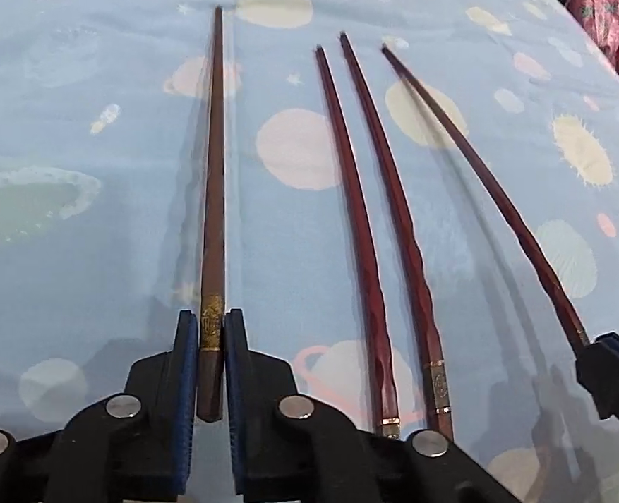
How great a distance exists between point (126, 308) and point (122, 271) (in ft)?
0.048

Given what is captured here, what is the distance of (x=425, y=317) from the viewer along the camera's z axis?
0.549 ft

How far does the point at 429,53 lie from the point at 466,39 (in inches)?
2.26

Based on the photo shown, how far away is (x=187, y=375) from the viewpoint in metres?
0.092

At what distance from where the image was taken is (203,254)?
15.1 centimetres

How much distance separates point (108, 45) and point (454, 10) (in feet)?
0.925

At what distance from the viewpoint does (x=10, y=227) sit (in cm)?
14.2

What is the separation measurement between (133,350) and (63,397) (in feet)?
0.097

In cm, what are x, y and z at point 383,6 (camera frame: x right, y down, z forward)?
(6.4, -17.9, 28.7)

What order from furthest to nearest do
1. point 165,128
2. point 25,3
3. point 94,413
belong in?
point 25,3, point 165,128, point 94,413

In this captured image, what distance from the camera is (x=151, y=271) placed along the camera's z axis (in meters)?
0.152

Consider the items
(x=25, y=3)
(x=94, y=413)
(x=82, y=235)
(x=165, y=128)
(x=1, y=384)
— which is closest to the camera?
(x=94, y=413)

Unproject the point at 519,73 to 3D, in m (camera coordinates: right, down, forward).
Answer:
(0.169, -0.128, 0.289)

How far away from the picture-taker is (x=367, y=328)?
0.531ft

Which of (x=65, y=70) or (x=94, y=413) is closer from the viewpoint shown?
(x=94, y=413)

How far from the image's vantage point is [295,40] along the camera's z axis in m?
0.238

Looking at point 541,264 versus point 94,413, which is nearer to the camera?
point 94,413

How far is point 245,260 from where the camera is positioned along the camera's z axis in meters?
0.163

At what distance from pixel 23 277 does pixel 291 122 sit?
140 mm

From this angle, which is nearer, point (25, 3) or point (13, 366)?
point (13, 366)

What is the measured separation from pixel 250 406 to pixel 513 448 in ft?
0.429

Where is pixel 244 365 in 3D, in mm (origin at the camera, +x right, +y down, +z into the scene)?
(-14, 26, 96)

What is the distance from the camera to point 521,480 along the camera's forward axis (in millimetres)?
147
